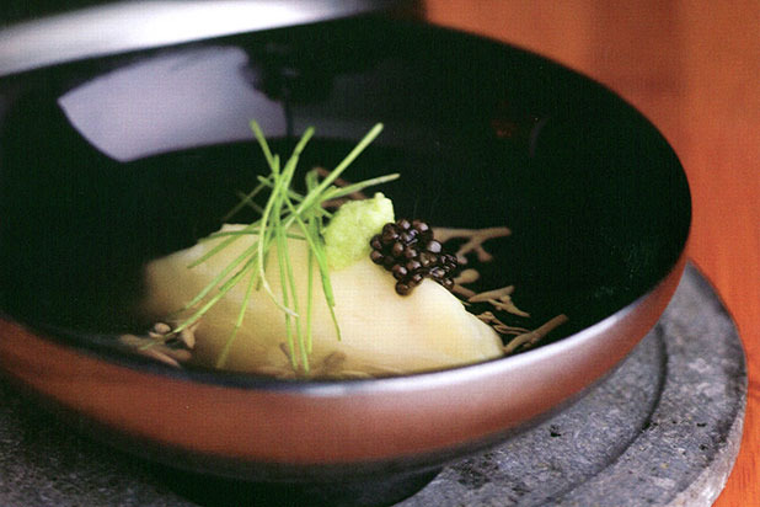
depth diff the point at (324, 131) - the black caviar located at (412, 255): 2.8 inches
depth gap the point at (188, 17) vs the green wasabi dollop located at (356, 229): 2.6 inches
depth to the pale yellow potato located at (357, 311): 10.2 inches
greater camera distance (the point at (124, 11), the point at (96, 382)): the point at (124, 11)
